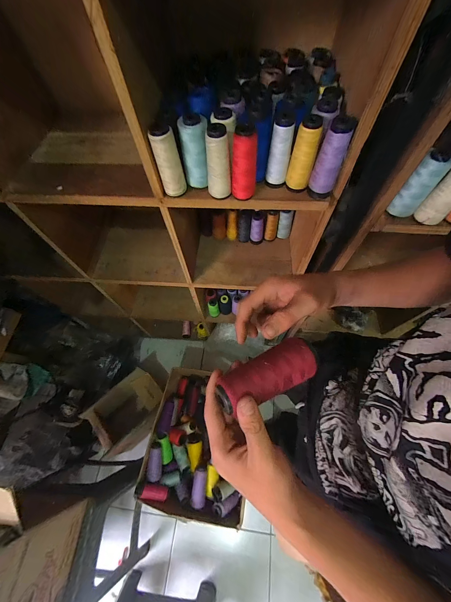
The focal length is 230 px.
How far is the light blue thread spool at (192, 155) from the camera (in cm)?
39.9
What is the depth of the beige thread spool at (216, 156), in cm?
38.4
